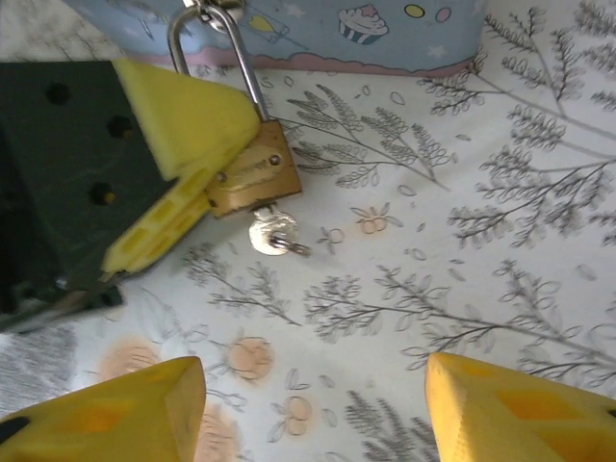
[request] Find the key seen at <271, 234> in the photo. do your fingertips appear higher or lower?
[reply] lower
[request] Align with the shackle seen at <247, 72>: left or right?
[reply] left
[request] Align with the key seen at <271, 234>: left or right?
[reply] left
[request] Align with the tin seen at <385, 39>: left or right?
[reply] right
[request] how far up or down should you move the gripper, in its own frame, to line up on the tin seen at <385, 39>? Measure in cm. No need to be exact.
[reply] up: 8 cm
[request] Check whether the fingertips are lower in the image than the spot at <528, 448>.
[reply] no
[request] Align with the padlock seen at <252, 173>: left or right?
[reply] left
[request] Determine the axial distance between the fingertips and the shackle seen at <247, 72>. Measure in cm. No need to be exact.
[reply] around 7 cm
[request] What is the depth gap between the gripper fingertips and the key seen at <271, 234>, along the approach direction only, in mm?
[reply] around 42 mm
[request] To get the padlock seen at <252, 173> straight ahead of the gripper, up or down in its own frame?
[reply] up
